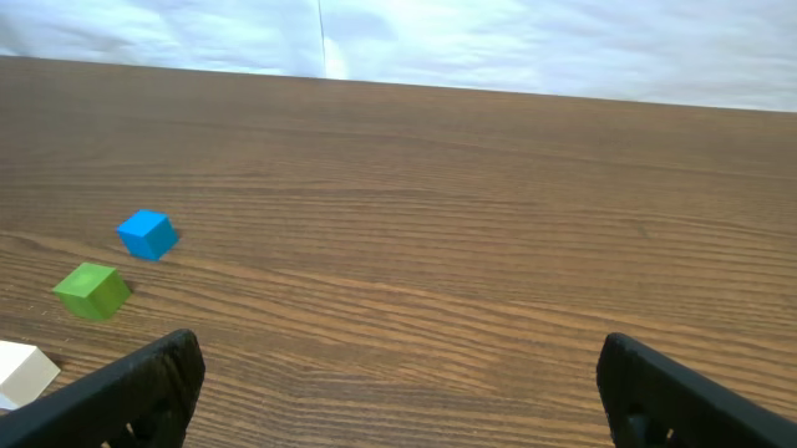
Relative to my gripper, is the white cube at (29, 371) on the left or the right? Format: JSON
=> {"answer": "left"}
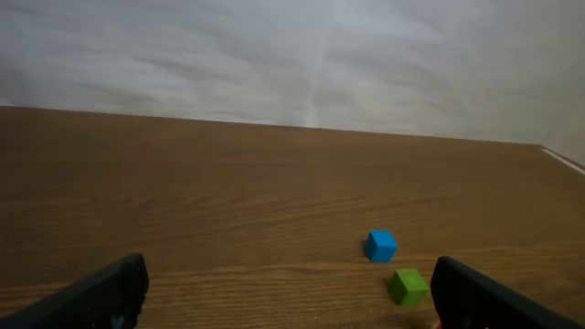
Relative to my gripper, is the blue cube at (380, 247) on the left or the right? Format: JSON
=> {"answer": "right"}
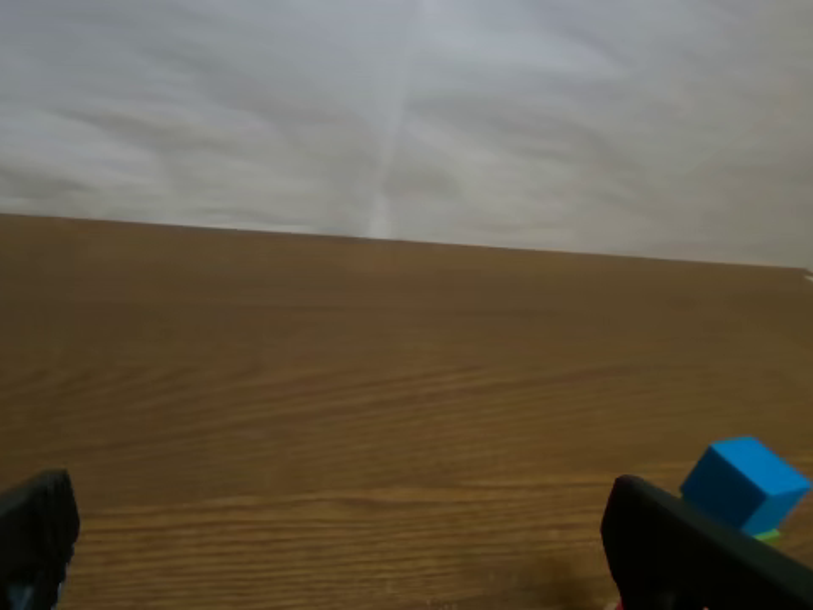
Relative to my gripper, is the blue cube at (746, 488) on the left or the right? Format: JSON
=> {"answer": "right"}
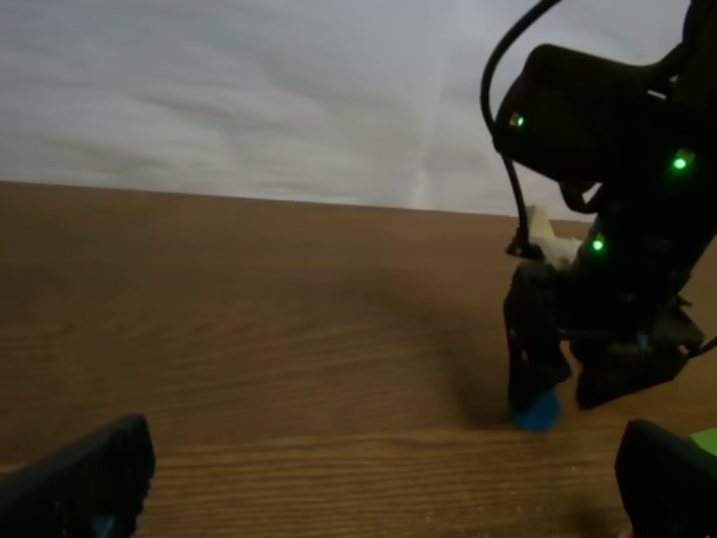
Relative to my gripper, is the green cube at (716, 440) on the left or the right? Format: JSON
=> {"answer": "right"}
